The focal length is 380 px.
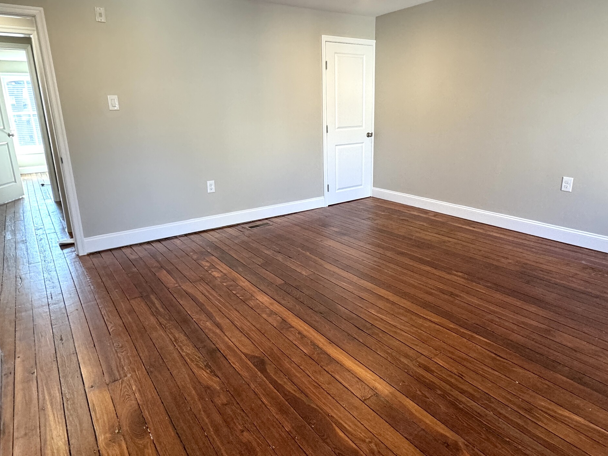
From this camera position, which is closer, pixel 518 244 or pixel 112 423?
pixel 112 423

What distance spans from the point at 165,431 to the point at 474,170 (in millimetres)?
3955

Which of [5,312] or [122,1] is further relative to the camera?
[122,1]

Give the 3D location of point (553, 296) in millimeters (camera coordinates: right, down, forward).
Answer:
(1760, 483, 2619)

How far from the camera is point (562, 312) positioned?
2416mm

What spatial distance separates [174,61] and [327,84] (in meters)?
1.89

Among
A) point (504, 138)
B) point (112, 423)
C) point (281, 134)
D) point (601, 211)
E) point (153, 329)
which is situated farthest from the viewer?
point (281, 134)

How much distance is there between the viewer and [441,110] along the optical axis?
4471 mm

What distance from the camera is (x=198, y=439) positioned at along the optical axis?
1.58 metres

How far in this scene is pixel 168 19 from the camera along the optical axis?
144 inches

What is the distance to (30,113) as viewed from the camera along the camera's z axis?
8.81 meters

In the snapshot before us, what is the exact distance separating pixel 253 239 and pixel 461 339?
238 centimetres

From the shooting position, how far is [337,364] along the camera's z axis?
2.00 metres

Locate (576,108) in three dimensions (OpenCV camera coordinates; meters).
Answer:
(2.43, -1.07, 3.31)

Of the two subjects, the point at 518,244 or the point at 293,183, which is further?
the point at 293,183

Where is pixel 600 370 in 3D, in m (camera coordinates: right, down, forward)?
(1.51, 0.73, 1.89)

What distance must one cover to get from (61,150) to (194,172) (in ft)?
3.94

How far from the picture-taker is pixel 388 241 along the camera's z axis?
3.81 m

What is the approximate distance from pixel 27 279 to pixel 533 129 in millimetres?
4771

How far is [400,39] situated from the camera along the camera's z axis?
4751 mm

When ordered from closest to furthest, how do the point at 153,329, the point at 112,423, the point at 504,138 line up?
1. the point at 112,423
2. the point at 153,329
3. the point at 504,138

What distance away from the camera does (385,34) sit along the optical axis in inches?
194

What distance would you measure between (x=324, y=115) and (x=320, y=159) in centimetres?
56
